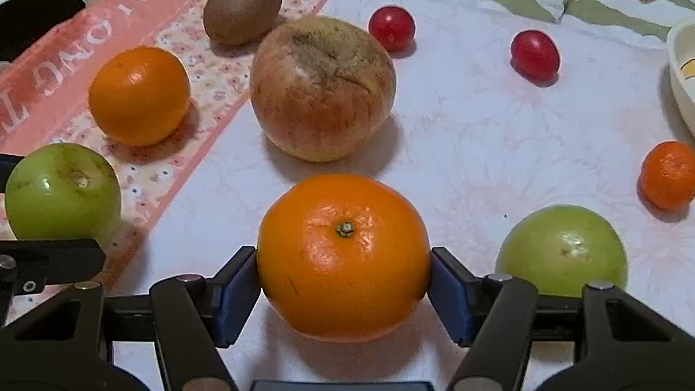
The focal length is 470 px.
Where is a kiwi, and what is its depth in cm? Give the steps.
Pixel: (242, 7)
Opposite edges: (203, 9), (280, 9)
Apparent size = 280 − 203 = 77 px
Real size ≈ 5.3 cm
Depth = focal length × real size / apparent size = 470 × 5.3 / 77 = 32.4 cm
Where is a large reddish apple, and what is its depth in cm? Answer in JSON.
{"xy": [323, 90], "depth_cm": 19.6}
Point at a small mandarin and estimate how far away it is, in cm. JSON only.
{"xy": [669, 175], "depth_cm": 19.2}
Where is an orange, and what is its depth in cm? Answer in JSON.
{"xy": [344, 254], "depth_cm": 12.1}
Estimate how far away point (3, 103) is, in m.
0.256
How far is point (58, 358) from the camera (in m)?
0.057
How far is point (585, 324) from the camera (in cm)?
7.2
